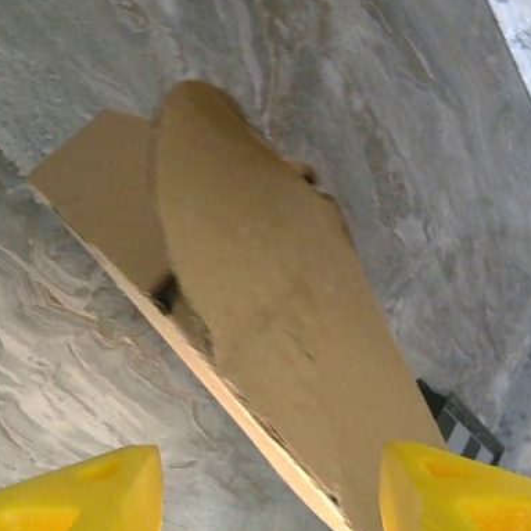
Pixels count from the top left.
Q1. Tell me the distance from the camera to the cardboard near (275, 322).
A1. 0.127 m

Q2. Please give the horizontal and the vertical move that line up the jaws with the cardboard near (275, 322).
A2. right: 0.003 m, up: 0.004 m

